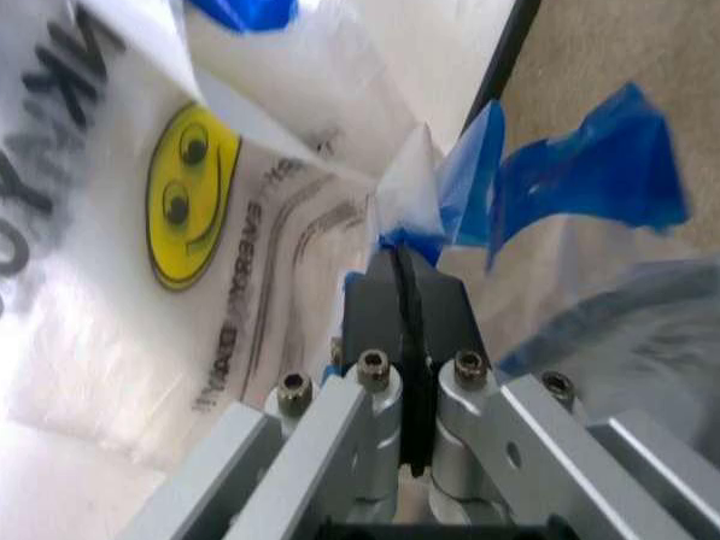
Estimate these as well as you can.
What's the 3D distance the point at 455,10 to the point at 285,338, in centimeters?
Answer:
~37 cm.
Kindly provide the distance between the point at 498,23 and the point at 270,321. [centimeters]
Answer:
~46 cm.
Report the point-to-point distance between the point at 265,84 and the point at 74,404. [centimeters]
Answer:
~20 cm.
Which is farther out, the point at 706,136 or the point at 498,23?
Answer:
The point at 498,23.
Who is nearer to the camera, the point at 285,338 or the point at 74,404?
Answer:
The point at 74,404.
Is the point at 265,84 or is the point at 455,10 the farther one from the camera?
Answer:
The point at 455,10.
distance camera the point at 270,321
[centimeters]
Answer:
~33 cm.
